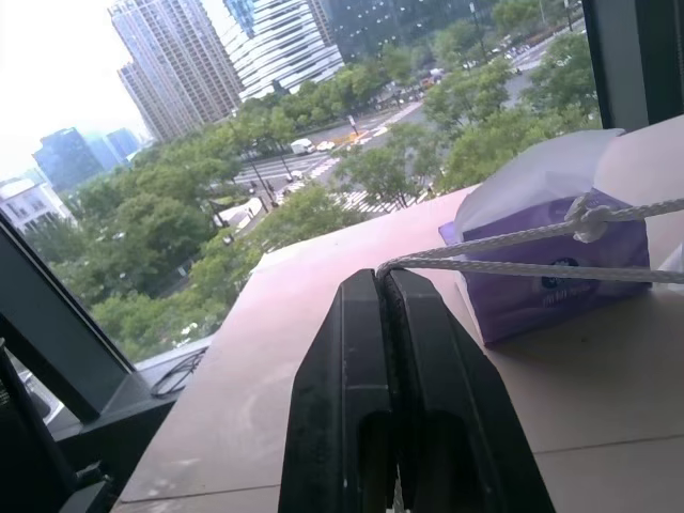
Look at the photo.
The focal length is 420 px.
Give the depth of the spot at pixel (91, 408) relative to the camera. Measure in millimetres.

That's 916 millimetres.

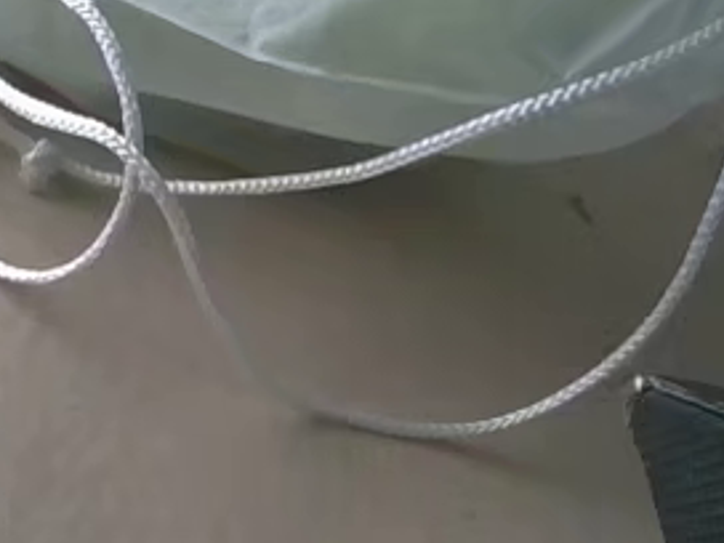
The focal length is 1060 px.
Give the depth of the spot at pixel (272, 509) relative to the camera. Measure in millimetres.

That's 169 millimetres.

